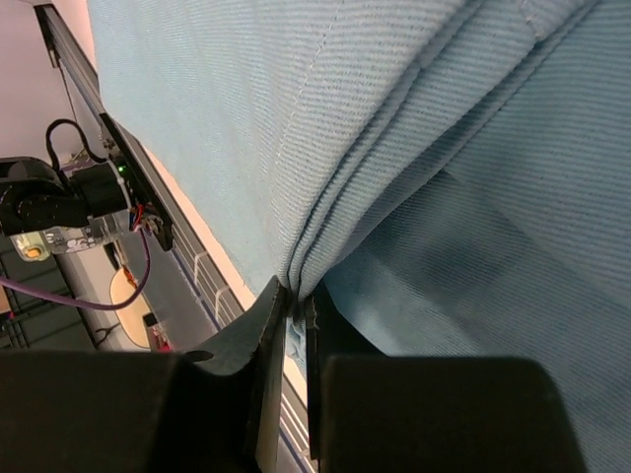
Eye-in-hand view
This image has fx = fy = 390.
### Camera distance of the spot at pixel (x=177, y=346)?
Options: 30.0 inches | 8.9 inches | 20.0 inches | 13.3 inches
30.0 inches

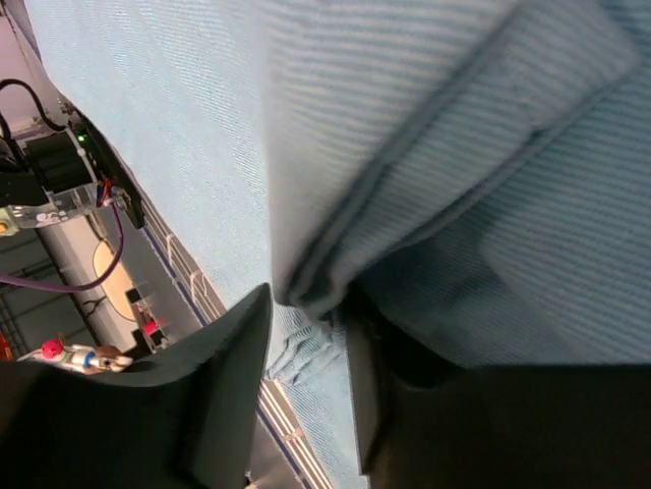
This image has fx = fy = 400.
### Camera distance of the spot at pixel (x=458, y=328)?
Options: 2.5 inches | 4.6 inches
4.6 inches

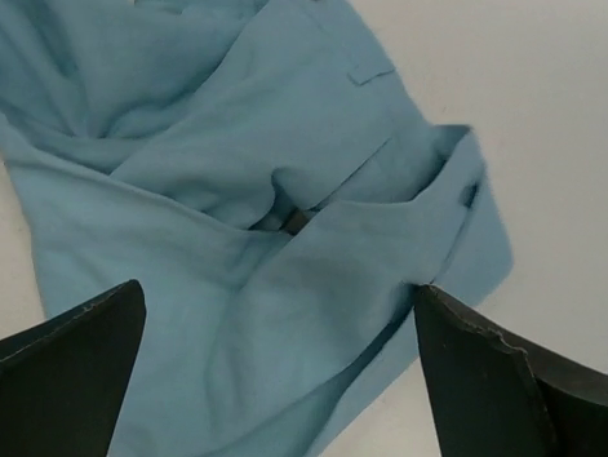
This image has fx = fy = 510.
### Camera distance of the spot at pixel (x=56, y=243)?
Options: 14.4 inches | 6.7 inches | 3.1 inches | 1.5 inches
14.4 inches

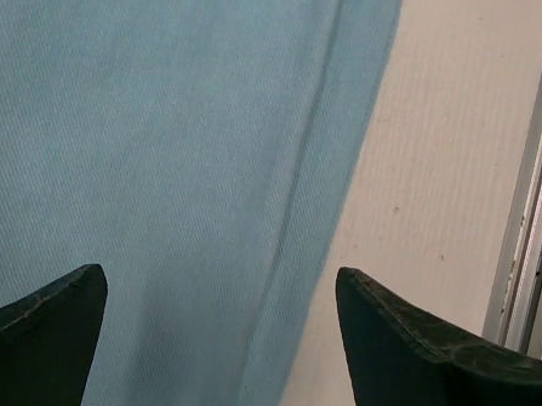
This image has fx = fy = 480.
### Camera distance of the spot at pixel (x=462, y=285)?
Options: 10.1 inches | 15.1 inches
10.1 inches

